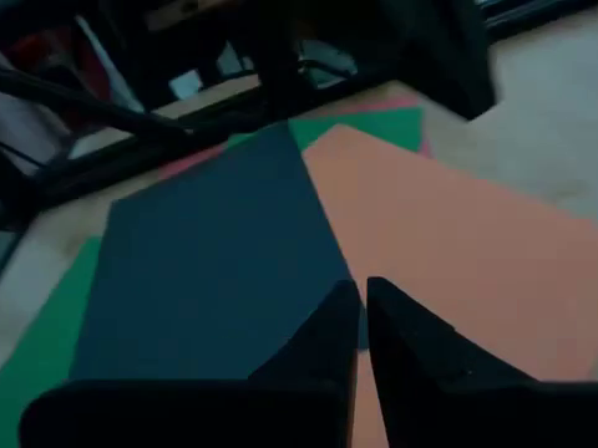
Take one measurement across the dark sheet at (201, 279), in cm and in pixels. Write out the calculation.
Real size ≈ 22.3 cm
Edge pixels: (79, 338), (325, 220)
Size in pixels = √((325 - 79)² + (338 - 220)²) = 273 px
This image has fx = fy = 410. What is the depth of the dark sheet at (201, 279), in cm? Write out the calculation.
Distance = focal length · real size / size in pixels = 410 · 22.3 / 273 = 33.5 cm
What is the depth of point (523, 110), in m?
0.358
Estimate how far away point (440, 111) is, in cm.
39.5
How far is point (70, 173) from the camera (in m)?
0.509
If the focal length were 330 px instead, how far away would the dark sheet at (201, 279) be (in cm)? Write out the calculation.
Distance = focal length · real size / size in pixels = 330 · 22.3 / 273 = 27.0 cm
